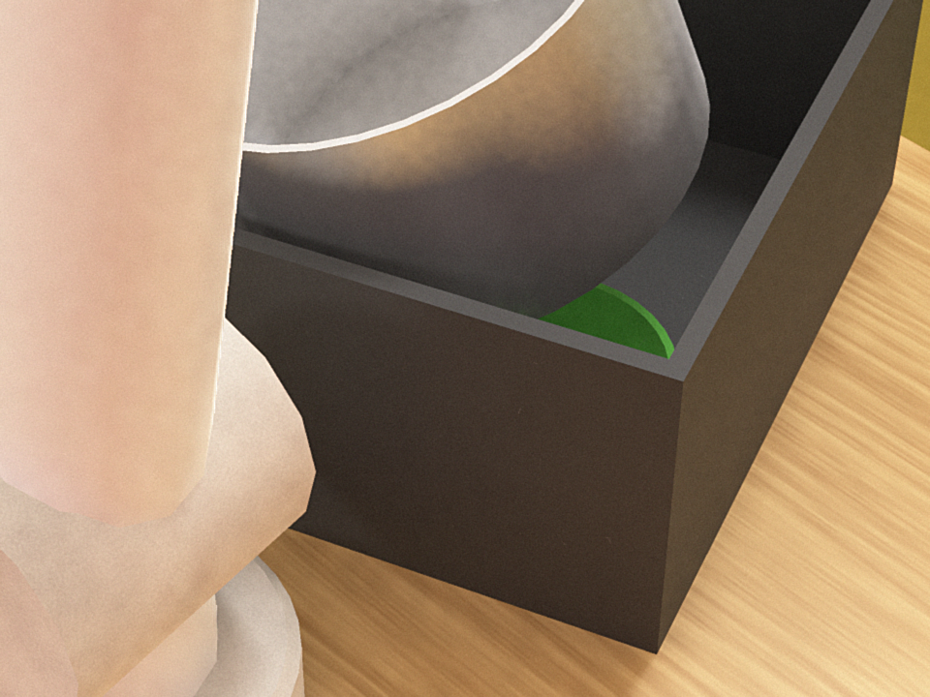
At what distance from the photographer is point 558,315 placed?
32.80 inches

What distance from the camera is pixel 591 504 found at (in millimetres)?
714

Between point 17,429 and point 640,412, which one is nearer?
point 17,429

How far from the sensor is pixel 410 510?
29.60 inches

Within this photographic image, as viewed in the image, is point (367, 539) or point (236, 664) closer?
point (236, 664)

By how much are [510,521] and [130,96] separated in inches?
10.73

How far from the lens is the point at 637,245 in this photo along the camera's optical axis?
750 millimetres

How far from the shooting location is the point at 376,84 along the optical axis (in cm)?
84.8

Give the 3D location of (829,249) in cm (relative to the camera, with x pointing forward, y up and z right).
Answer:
(82.8, 3.5, 12.8)

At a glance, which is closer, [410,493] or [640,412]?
[640,412]

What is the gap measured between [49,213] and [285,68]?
32.2 cm

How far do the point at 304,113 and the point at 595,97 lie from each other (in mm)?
173

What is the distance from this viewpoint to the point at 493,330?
0.683 metres

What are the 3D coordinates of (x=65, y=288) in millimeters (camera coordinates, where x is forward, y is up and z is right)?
(542, 14, -92)

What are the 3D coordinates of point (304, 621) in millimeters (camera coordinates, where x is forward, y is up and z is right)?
(755, -87, -51)

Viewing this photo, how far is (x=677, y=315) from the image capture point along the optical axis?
2.819 ft

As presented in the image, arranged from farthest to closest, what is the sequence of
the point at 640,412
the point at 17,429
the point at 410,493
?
the point at 410,493 → the point at 640,412 → the point at 17,429

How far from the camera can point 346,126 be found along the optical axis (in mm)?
839

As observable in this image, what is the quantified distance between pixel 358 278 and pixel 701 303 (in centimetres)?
10.1

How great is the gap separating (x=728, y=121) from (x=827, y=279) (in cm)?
10.8

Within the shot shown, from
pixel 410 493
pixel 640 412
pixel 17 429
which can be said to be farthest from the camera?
pixel 410 493

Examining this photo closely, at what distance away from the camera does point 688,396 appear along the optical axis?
676 millimetres

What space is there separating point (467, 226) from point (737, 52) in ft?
0.749
